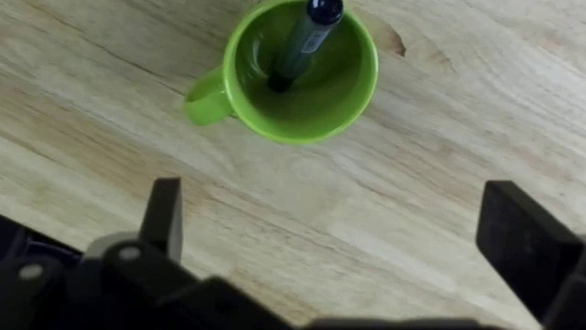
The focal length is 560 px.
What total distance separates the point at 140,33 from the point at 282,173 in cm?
15.4

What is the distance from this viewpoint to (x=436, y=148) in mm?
440

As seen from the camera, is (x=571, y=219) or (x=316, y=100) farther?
(x=571, y=219)

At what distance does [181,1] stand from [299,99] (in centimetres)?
10.9

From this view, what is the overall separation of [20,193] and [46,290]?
0.389 m

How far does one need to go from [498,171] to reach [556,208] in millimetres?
60

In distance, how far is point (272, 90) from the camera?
391 mm

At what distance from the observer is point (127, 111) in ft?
1.361

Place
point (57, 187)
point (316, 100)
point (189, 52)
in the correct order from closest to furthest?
point (316, 100) < point (189, 52) < point (57, 187)

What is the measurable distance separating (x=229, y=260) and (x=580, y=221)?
28.5 cm

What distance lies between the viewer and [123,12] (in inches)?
15.00

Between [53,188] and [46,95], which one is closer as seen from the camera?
[46,95]

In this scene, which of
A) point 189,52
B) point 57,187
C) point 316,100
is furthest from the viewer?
point 57,187

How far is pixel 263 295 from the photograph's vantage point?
19.74 inches

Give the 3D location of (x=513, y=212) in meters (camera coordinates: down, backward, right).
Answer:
(0.012, -0.150, 0.056)

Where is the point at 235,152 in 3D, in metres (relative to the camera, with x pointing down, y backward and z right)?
(-0.010, -0.435, -0.046)

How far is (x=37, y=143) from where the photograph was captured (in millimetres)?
423

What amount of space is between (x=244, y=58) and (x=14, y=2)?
17.2 centimetres

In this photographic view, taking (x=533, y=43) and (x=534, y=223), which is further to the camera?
(x=533, y=43)

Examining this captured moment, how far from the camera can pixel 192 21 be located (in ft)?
1.267

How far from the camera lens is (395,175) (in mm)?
450

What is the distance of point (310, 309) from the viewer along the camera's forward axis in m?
0.510

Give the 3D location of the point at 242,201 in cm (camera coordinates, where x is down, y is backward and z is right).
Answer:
(3.0, -45.6, -4.2)
